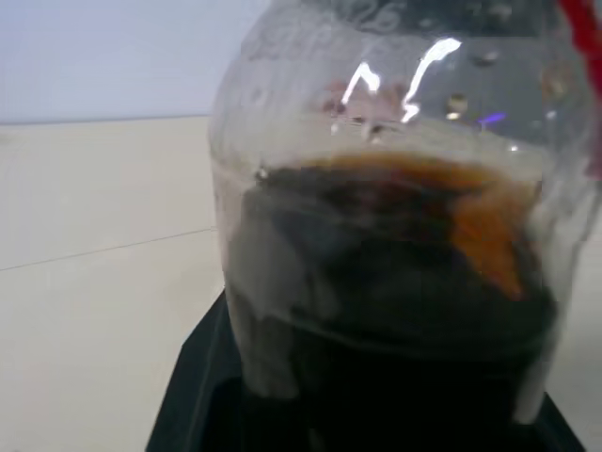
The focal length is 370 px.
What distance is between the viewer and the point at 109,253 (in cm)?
25.7

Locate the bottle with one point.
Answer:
[394,282]

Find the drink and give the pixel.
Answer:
[403, 310]
